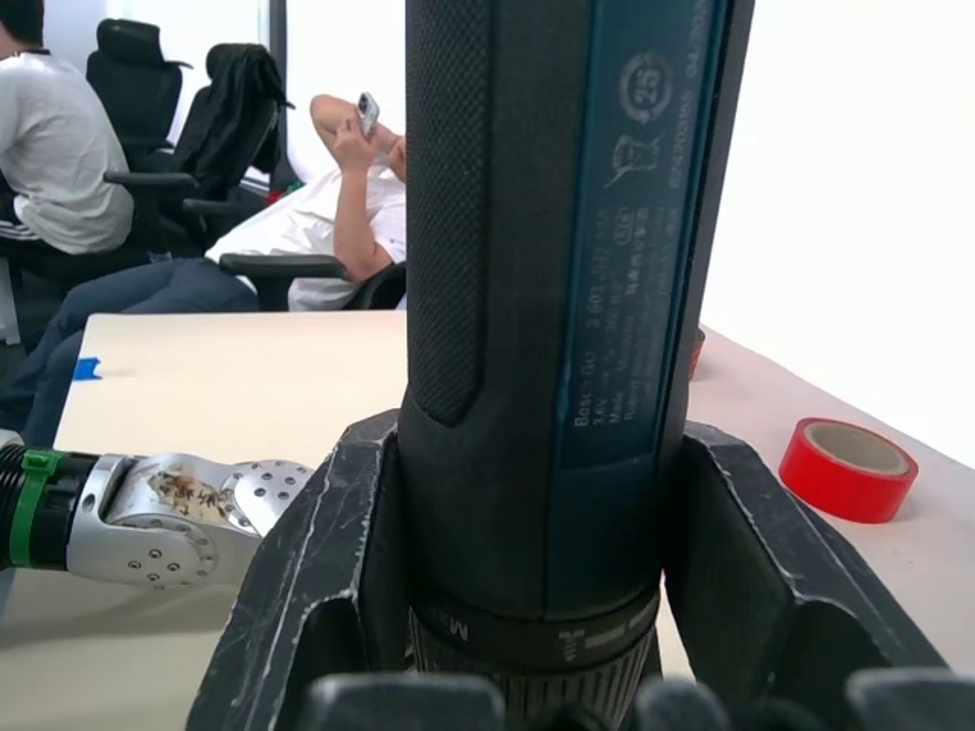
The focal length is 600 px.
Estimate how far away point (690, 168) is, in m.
0.06
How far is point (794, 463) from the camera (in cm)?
51.0
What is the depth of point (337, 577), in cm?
5.7
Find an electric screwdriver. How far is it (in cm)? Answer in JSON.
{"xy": [559, 118], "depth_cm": 5.4}
